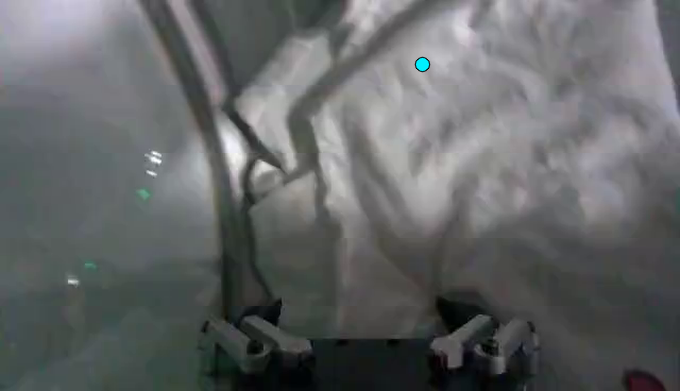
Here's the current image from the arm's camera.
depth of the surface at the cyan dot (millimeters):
186
